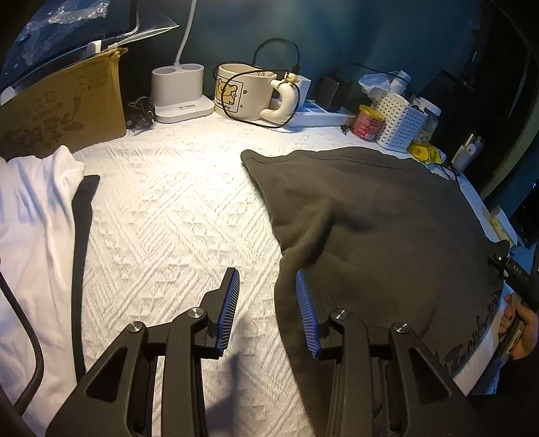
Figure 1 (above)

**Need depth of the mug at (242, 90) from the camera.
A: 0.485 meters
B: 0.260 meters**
B

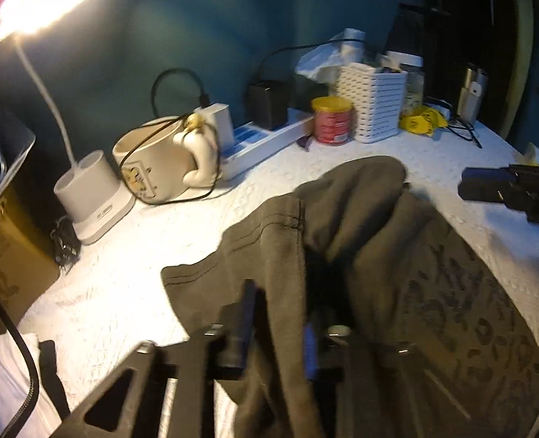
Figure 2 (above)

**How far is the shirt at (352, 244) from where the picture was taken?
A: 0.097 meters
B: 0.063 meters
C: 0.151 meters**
C

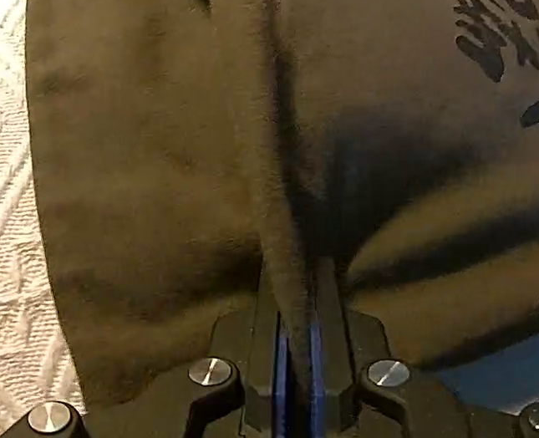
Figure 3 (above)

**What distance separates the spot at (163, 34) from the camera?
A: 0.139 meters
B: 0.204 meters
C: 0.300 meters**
A

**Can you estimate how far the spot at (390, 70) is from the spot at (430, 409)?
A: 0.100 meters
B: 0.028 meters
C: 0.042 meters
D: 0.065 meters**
A

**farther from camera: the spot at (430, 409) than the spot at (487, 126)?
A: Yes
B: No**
B

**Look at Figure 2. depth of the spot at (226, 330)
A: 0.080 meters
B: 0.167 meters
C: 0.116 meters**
A

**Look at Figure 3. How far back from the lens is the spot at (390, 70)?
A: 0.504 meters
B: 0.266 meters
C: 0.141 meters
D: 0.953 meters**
C

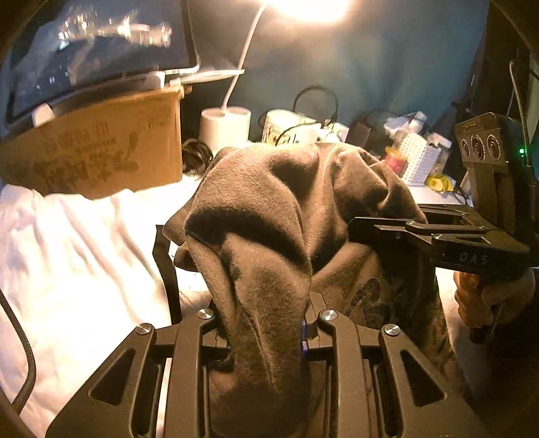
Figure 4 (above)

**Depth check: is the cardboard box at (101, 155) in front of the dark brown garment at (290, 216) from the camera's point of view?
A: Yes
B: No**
B

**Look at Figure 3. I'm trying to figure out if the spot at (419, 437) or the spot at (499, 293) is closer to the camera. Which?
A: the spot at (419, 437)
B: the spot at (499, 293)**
A

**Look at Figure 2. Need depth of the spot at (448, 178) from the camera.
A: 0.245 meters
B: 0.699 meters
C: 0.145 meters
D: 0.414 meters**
A

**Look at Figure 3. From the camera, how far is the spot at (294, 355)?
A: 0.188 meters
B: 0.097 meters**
B

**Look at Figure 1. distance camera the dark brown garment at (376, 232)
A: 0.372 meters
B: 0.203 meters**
B

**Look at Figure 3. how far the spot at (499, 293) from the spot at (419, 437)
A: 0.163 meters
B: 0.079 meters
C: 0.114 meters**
B

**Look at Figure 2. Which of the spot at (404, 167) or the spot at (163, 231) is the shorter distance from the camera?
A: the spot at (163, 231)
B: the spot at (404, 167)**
B

